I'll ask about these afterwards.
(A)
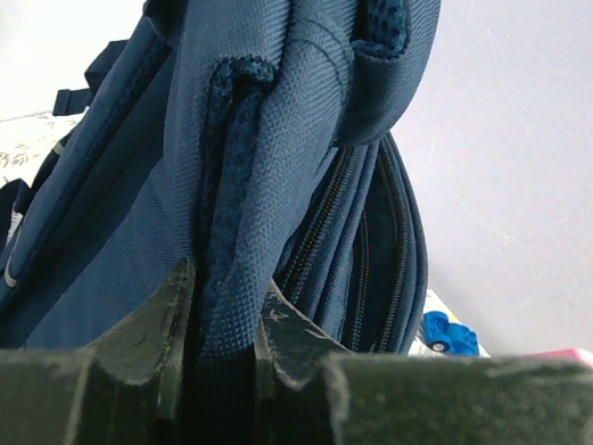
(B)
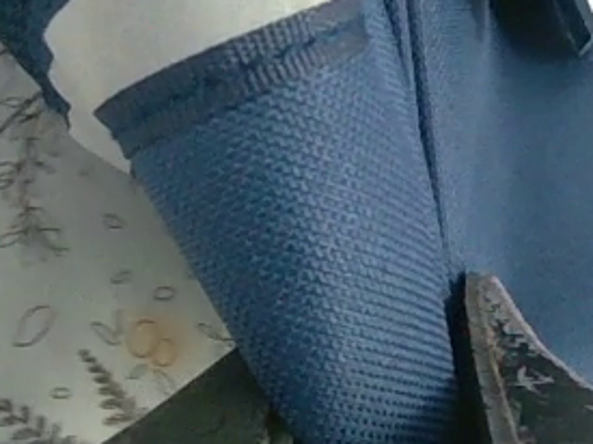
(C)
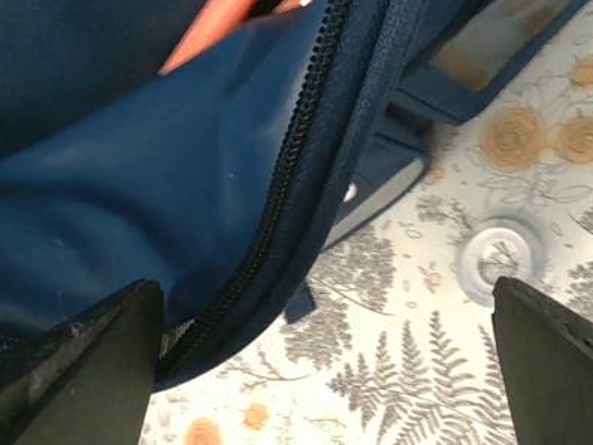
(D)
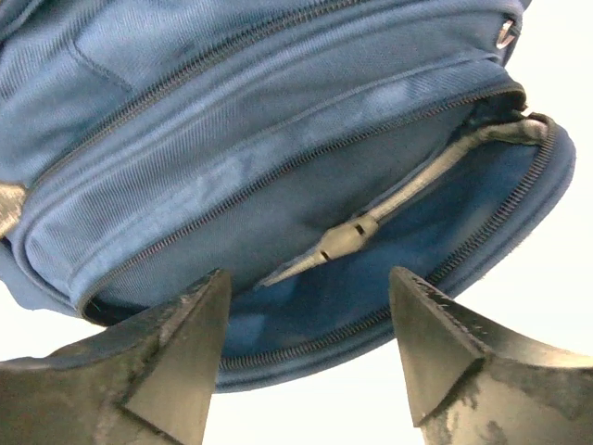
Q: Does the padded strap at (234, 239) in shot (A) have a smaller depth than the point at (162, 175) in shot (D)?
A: yep
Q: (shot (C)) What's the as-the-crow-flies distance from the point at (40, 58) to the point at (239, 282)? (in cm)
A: roughly 11.1cm
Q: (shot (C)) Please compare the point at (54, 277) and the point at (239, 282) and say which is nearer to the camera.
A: the point at (239, 282)
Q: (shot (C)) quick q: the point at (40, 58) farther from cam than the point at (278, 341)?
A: nope
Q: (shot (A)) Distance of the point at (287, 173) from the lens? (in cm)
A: roughly 9.9cm
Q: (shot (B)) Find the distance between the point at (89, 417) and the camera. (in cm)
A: roughly 20.6cm
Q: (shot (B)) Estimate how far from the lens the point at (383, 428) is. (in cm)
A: roughly 10.3cm
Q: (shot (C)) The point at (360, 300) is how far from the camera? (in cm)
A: roughly 41.3cm
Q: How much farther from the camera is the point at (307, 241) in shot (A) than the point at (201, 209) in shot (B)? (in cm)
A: 4.8cm
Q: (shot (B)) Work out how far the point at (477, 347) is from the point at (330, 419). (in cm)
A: roughly 1.9cm
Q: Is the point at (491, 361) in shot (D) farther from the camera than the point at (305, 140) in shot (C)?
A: nope
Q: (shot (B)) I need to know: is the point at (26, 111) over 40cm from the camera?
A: nope
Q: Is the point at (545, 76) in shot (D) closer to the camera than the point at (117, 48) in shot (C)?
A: nope
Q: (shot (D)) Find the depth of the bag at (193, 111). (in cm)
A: roughly 14.1cm
